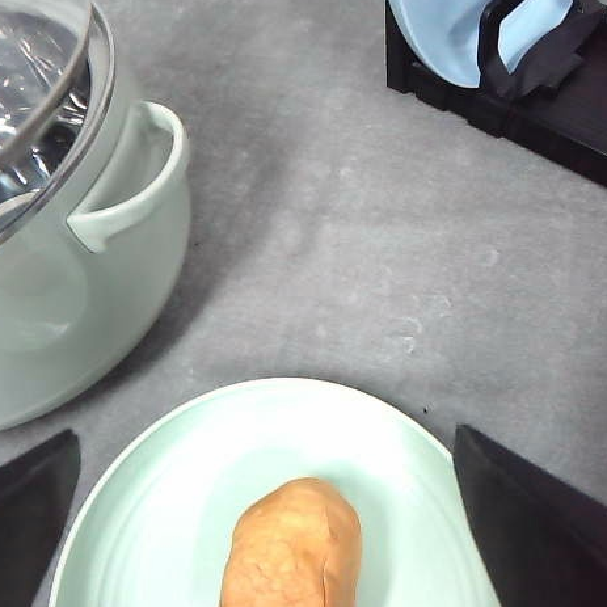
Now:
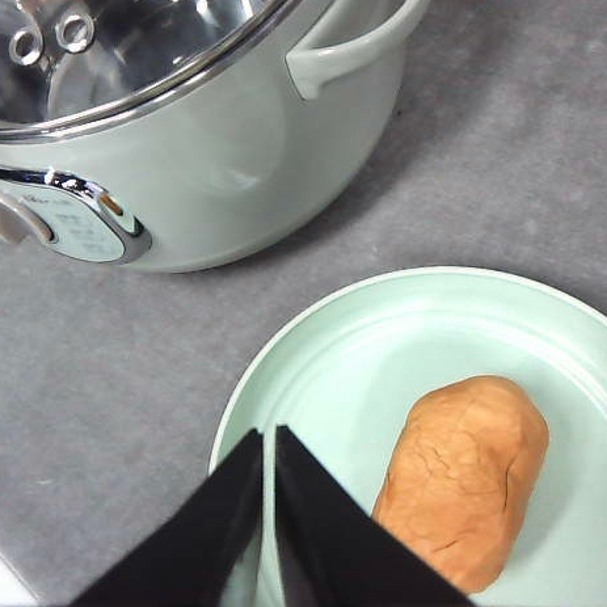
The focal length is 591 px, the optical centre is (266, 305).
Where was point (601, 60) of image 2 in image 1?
[352, 184]
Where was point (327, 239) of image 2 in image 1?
[146, 369]
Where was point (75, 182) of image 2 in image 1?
out of view
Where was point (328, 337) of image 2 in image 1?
[157, 468]
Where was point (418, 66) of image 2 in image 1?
[207, 201]
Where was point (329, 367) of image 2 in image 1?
[163, 498]
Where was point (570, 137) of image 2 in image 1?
[340, 249]
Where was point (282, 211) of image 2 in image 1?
[92, 355]
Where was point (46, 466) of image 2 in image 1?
out of view
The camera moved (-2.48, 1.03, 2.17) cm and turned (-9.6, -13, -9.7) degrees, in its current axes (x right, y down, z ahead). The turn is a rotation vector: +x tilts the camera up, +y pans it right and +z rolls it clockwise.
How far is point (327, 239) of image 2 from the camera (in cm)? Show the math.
Same point in image 1: (146, 369)
Lens distortion: small
Without the rotation = (146, 369) rotated by (9.6, 13, 9.7) degrees = (281, 260)
Shift in x = 281 - 327 = -46 px
Pixels from centre = 281 - 266 = 15 px
Depth = (focal length * move right - pixels from centre * move ahead) / shift = (591 * (-2.48) - 15 * 2.17) / (-46) = (-1465.68 - 32.55) / (-46) = -1498.23 / (-46) = 32.6 cm
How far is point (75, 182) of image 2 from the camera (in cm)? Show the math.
Same point in image 1: out of view, so can't triangulate
Depth: about 25.1 cm
